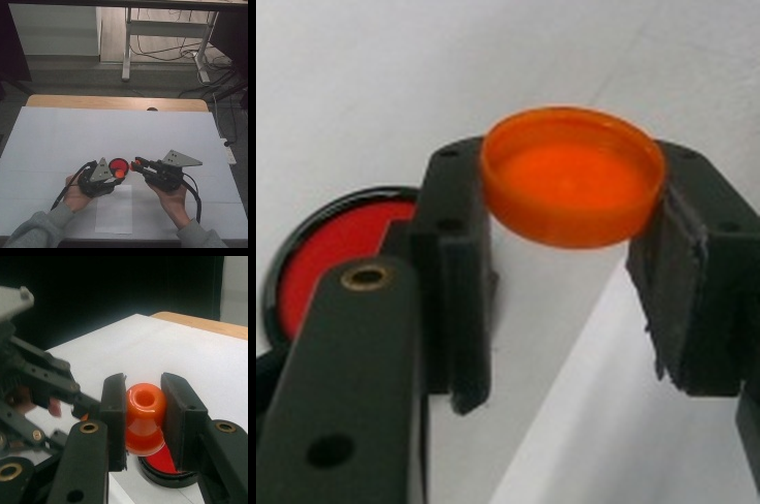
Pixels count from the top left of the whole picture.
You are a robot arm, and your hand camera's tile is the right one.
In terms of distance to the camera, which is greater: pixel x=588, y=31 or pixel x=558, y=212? I think pixel x=588, y=31.
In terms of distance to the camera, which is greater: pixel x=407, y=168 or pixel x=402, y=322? I think pixel x=407, y=168.
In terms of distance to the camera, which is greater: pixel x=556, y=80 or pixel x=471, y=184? I think pixel x=556, y=80.
